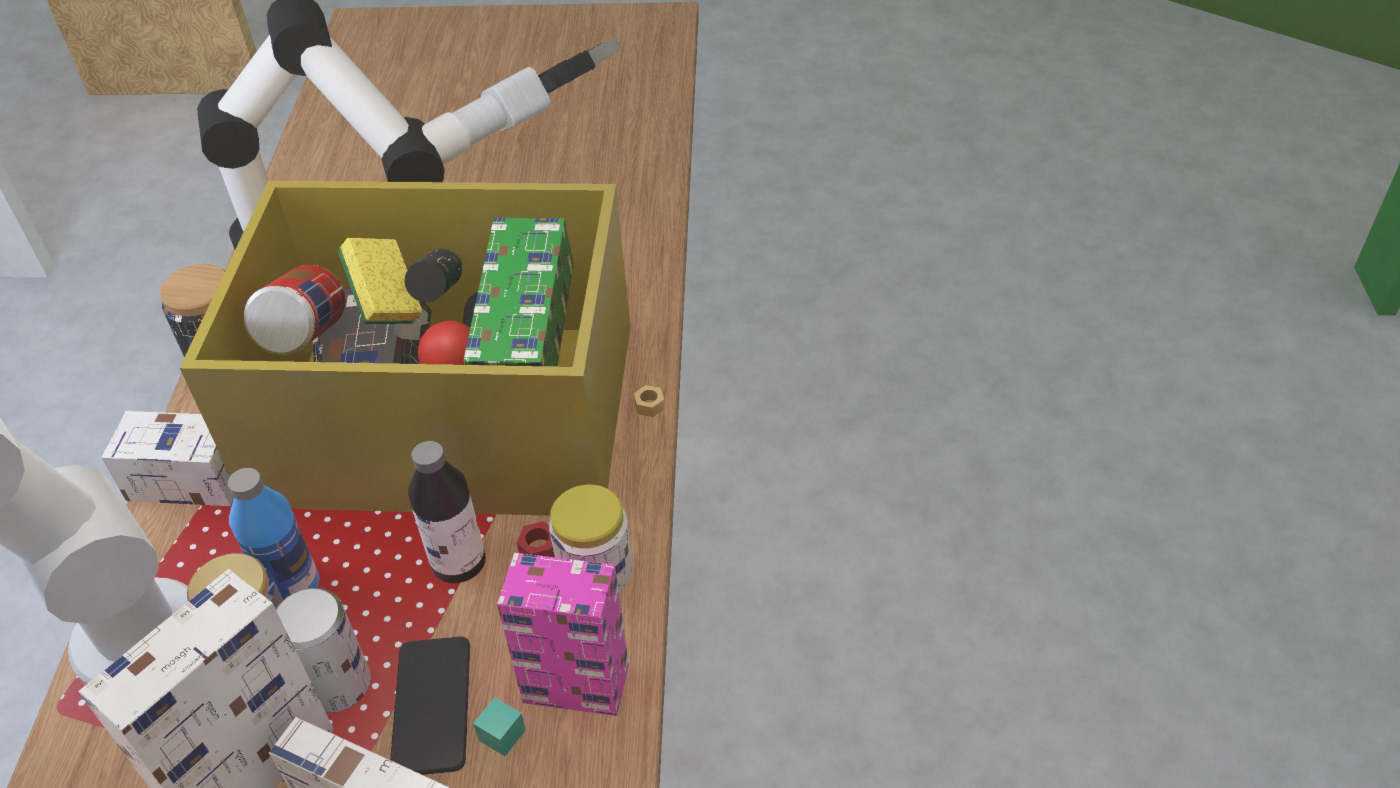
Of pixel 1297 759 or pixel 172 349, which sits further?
pixel 172 349

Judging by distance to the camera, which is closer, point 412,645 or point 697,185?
point 412,645

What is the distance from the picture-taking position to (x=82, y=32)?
3.020 metres

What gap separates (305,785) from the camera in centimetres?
114.3

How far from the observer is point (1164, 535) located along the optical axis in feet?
7.000

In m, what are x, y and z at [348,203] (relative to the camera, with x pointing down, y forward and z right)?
(-0.218, 1.477, -0.402)

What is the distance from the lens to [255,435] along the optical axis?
4.388 feet

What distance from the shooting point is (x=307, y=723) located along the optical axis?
1.142 m

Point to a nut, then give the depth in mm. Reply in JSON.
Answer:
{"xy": [649, 395], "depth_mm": 1516}

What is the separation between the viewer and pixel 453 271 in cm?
140.8

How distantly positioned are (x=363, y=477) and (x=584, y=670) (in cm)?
35.8

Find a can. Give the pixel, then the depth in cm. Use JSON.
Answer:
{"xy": [326, 647], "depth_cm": 117.4}

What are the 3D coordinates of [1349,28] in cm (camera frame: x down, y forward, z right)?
(-86.1, 304.4, 153.0)

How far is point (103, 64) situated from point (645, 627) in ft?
8.087

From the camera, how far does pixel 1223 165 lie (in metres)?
2.805

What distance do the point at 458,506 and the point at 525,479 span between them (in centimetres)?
10.8

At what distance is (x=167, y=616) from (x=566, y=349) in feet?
1.796

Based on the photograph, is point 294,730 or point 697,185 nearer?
point 294,730

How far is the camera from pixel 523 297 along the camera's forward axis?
1.326 m
